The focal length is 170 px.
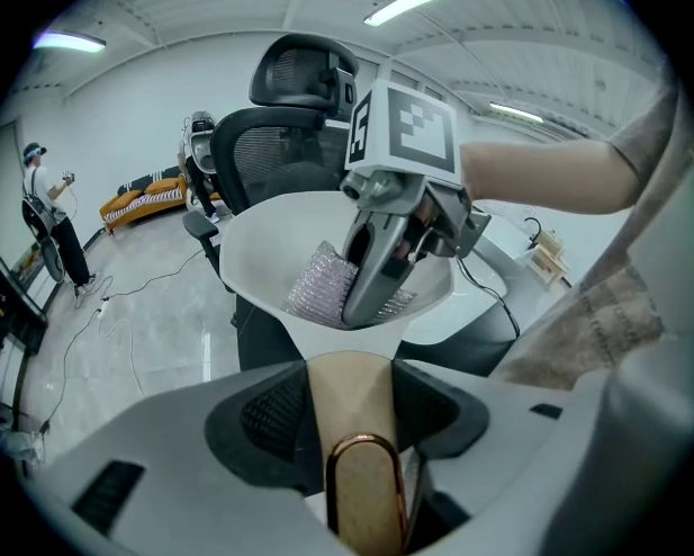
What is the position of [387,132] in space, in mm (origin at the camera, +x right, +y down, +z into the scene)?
(23, -83, 77)

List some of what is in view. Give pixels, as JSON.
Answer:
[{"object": "tan handle", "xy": [354, 411]}]

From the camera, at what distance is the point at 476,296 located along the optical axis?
0.975ft

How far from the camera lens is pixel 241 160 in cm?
26.4

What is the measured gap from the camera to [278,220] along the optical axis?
264 millimetres

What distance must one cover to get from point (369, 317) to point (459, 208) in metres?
0.114

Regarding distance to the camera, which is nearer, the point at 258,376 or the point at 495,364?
the point at 258,376

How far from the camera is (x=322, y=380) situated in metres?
0.083

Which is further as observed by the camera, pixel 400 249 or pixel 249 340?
pixel 249 340

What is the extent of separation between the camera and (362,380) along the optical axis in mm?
83

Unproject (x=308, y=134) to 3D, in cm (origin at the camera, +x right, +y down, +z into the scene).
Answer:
(-8.8, -32.8, 31.4)

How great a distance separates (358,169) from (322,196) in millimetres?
217

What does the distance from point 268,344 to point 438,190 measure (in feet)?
0.765

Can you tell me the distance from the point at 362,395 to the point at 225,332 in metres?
1.297

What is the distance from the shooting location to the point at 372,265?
0.124 m

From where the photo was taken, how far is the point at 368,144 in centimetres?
9.0

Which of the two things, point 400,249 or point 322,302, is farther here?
point 322,302

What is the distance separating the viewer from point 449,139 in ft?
0.278
